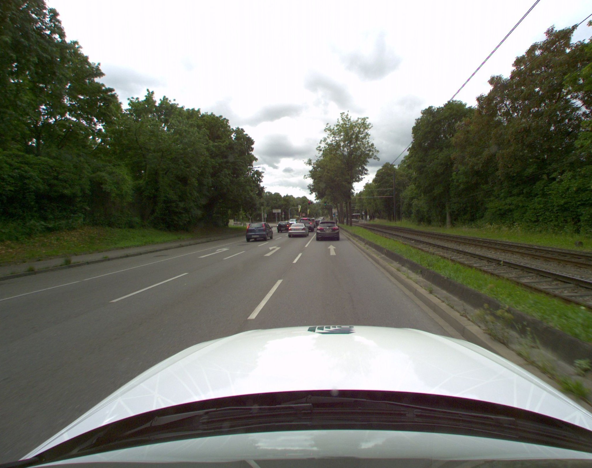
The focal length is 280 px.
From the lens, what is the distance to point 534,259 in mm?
9843

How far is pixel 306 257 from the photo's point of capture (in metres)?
12.1

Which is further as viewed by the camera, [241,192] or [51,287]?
[241,192]

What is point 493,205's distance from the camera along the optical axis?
70.3 feet

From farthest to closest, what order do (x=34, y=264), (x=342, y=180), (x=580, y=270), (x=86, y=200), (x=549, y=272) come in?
(x=342, y=180) → (x=86, y=200) → (x=34, y=264) → (x=580, y=270) → (x=549, y=272)

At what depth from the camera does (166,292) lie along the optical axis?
6701 mm

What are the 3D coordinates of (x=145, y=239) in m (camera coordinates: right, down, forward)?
(-11.39, 0.32, 23.19)

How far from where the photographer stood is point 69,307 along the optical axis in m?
5.88

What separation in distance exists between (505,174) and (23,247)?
1099 inches

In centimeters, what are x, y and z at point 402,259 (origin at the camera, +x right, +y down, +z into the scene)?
(321, 76, 811)

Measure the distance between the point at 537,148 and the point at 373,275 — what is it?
55.6 feet

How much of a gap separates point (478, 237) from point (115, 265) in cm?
2139

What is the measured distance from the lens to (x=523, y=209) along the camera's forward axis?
727 inches

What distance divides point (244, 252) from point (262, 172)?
34172mm

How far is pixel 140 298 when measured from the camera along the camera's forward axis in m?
6.24

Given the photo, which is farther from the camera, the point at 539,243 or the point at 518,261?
the point at 539,243

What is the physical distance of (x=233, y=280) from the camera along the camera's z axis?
767 cm

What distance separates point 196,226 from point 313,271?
1099 inches

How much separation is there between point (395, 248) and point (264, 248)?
7879mm

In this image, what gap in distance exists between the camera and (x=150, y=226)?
26415 mm

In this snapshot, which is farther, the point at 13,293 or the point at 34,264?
the point at 34,264

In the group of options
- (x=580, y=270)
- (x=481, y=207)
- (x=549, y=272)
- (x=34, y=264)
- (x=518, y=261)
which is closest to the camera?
(x=549, y=272)

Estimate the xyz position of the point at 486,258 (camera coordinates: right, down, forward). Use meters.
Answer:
(7.48, 0.95, 10.28)
